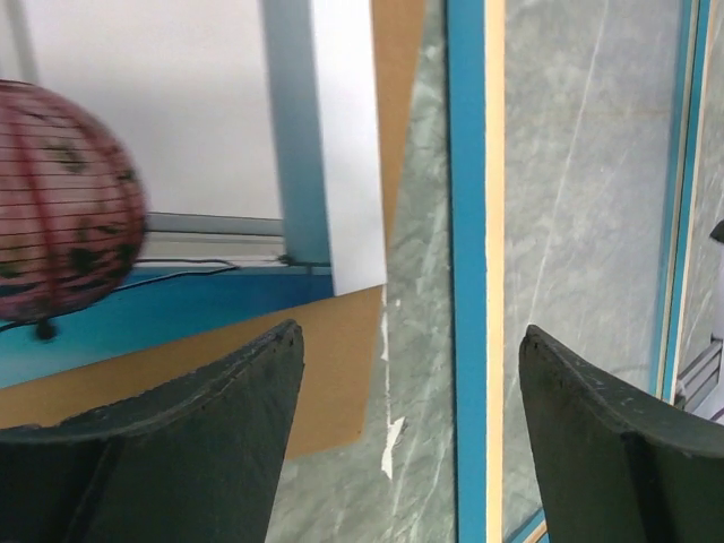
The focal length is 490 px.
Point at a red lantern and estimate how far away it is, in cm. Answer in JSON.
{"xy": [46, 191], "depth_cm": 12.6}
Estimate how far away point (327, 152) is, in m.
0.184
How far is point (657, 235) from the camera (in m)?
0.462
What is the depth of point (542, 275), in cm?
32.0
